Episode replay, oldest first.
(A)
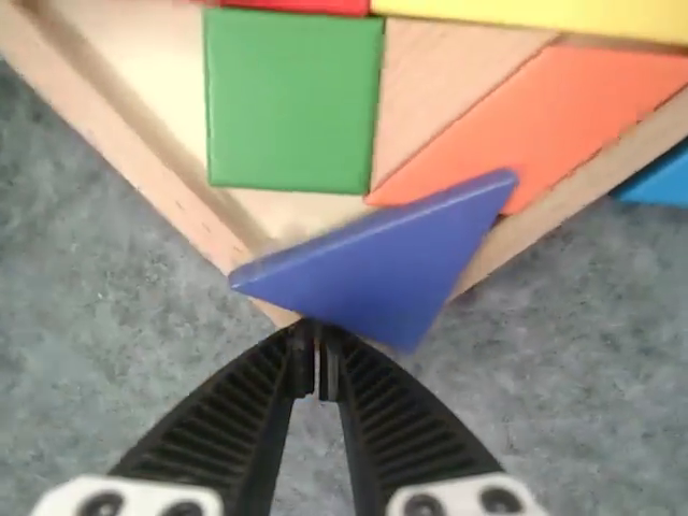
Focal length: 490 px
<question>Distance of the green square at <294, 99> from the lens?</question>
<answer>3.9 inches from the camera.</answer>
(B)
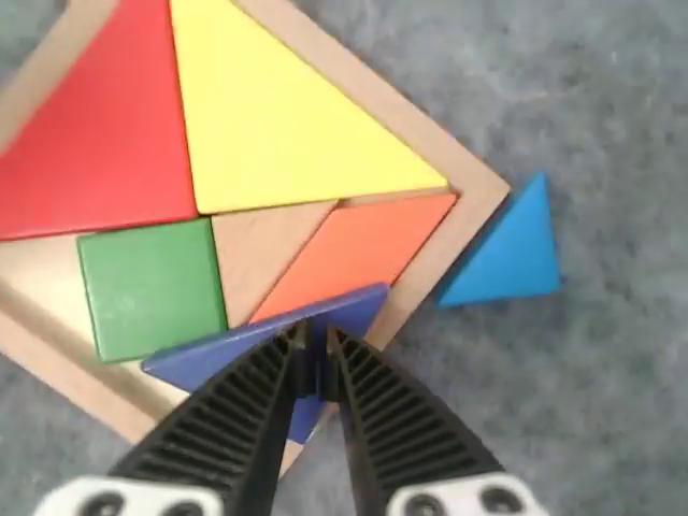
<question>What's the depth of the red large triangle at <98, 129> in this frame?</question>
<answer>I'd say 5.1 inches.</answer>
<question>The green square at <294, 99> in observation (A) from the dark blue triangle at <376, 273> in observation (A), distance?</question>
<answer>That's roughly 1.6 inches.</answer>
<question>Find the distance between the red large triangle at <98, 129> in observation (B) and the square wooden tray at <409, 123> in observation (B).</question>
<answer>About 3.2 inches.</answer>
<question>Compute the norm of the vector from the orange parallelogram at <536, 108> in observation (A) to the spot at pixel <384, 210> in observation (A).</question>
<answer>About 1.5 inches, straight-line.</answer>
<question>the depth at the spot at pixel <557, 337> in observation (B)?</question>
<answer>The camera is 5.8 inches from the spot at pixel <557, 337> in observation (B).</answer>
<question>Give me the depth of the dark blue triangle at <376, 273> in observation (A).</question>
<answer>4.4 inches.</answer>
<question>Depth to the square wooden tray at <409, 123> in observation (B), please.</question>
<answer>Looks like 5.2 inches.</answer>
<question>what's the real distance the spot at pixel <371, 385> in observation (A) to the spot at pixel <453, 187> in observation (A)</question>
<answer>About 1.8 inches, straight-line.</answer>
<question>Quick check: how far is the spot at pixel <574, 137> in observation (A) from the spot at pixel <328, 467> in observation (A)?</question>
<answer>roughly 4.5 inches</answer>
